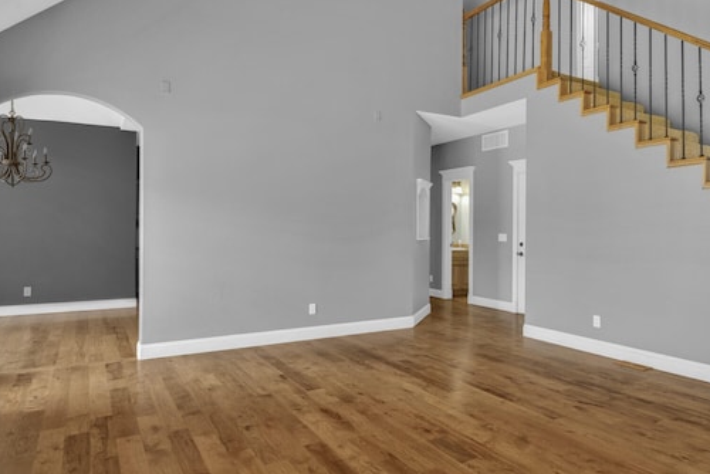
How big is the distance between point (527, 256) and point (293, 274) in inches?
106

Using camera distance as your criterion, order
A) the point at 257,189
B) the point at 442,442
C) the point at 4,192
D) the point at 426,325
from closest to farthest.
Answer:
1. the point at 442,442
2. the point at 257,189
3. the point at 426,325
4. the point at 4,192

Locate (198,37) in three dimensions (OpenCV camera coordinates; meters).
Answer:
(-1.56, -2.00, 5.04)

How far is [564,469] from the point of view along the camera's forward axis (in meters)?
2.58

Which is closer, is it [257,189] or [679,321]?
[679,321]

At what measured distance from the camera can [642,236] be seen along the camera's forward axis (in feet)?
14.8

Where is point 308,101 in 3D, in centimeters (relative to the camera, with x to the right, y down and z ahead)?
(-51, -153, 562)

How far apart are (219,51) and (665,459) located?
5046 mm

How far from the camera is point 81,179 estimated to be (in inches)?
311

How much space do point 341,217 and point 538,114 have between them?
8.34 ft

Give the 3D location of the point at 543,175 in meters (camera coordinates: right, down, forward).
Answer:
(2.12, -0.70, 5.47)

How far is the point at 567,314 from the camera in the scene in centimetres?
521

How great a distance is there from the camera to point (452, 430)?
3108mm

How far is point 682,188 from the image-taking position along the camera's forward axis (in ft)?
13.8

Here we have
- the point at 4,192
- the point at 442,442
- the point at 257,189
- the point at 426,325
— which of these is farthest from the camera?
the point at 4,192

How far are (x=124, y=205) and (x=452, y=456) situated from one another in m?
7.09

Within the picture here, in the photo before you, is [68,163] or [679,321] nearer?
[679,321]

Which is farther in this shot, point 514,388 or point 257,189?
point 257,189

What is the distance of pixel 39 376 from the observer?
4.48 metres

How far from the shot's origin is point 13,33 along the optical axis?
14.3ft

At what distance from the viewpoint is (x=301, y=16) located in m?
5.54

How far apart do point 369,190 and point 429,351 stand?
6.72 ft

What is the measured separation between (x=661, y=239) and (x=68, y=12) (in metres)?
5.68
